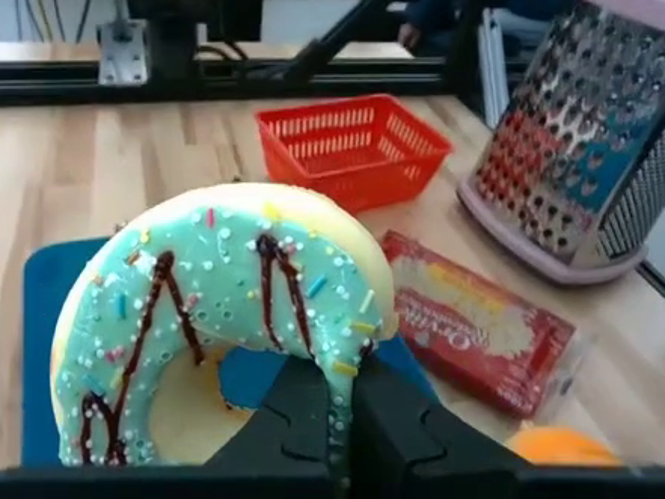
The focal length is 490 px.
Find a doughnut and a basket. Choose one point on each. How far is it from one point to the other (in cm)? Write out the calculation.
Doughnut: pixel (243, 266), depth ~ 8.9 cm
Basket: pixel (350, 148), depth ~ 50.4 cm
Difference across the image ~ 14.8 cm
Depth difference = 50.4 - 8.9 = 41.5 cm
Straight-line distance = sqrt(difference across the image**2 + depth difference**2) = sqrt(14.8**2 + 41.5**2) = 44.1 cm
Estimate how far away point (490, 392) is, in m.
0.299
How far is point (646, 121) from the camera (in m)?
0.305
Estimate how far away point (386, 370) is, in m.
0.090
